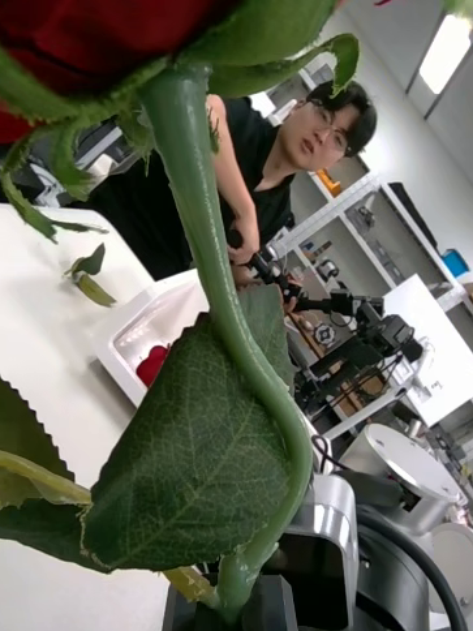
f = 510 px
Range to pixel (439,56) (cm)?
436.8 cm
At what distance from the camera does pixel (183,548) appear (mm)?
79 mm
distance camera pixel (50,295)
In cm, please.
62.2 cm
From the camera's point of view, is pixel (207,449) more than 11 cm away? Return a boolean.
false
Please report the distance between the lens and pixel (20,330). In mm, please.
525 mm
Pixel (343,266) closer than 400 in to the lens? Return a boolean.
true
